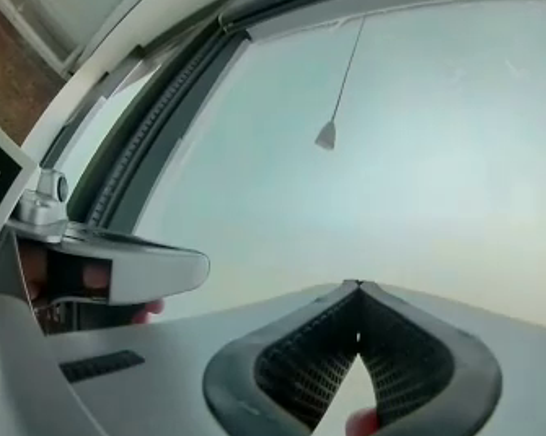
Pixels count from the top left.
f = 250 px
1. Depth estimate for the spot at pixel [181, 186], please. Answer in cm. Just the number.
45.1
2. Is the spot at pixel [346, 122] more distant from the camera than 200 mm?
Yes
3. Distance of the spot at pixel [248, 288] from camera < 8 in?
No
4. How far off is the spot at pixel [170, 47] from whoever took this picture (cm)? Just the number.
154.7
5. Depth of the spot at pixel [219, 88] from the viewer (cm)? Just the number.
56.1
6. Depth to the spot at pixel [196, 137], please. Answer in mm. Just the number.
504
